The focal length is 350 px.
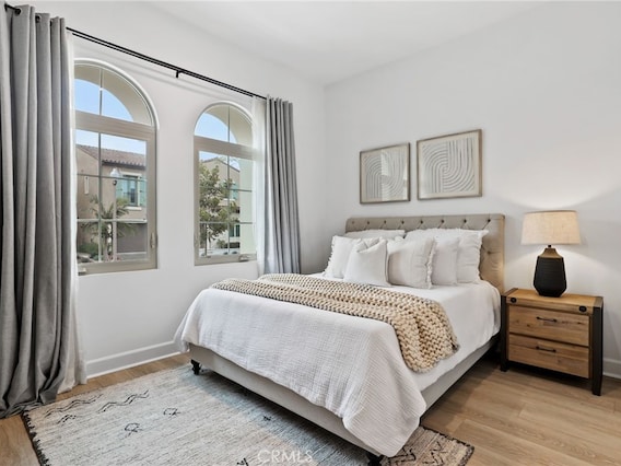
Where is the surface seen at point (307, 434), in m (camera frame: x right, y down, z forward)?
(-0.02, 1.06, 1.83)

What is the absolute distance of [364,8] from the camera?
2.89m

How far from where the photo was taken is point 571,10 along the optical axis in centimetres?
279

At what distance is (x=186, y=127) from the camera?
3.10 m

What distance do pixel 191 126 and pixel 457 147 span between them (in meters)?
2.48

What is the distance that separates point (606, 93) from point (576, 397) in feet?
7.13

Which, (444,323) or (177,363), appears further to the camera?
(177,363)

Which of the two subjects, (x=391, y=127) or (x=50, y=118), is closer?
(x=50, y=118)

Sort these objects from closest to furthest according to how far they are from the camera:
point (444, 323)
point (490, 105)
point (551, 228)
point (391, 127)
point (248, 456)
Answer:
1. point (248, 456)
2. point (444, 323)
3. point (551, 228)
4. point (490, 105)
5. point (391, 127)

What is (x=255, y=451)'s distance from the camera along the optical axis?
5.56 feet

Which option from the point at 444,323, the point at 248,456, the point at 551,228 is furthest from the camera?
the point at 551,228

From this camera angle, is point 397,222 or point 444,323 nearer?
point 444,323

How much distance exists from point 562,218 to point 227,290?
7.99 feet

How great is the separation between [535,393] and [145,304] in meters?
2.91

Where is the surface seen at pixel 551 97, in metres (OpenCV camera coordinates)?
(1.93, -1.09, 2.87)

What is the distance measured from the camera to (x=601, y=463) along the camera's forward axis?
1.66 meters

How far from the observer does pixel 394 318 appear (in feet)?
5.66

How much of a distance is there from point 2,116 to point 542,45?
12.9ft

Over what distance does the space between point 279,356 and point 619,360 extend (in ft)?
8.29

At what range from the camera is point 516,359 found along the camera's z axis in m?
2.62

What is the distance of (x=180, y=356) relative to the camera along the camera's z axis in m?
2.97

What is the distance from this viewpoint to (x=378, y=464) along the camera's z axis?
5.16 feet

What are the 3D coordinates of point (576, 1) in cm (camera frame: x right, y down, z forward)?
(205, -179, 276)
